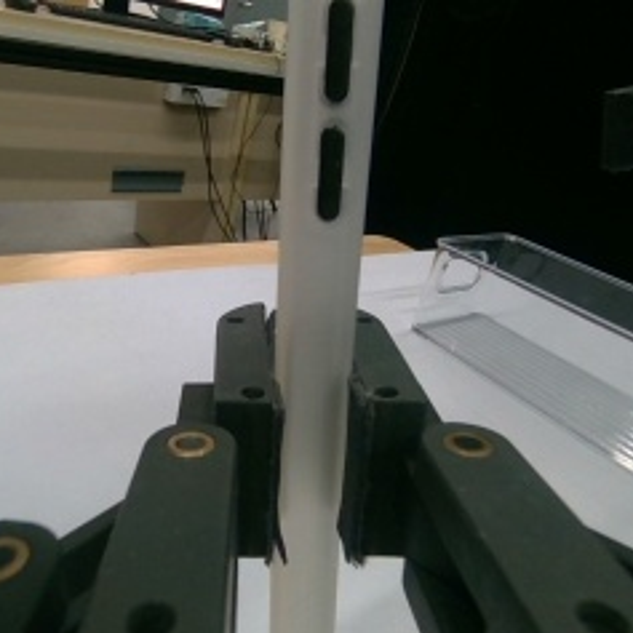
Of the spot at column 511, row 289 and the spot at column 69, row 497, the spot at column 511, row 289 is higher.
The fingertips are 129 millimetres off the tabletop.
